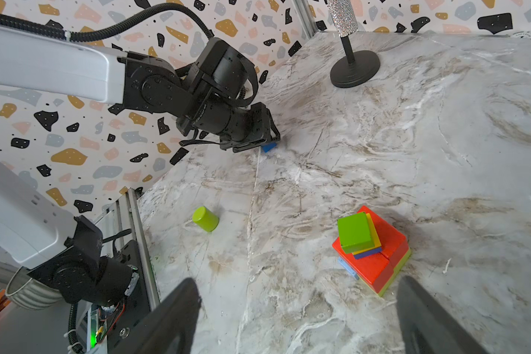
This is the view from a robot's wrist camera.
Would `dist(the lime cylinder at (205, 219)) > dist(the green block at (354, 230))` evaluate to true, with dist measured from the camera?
yes
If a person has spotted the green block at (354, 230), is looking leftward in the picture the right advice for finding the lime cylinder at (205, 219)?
yes
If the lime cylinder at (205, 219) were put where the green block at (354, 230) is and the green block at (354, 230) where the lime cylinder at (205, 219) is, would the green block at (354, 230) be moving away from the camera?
yes
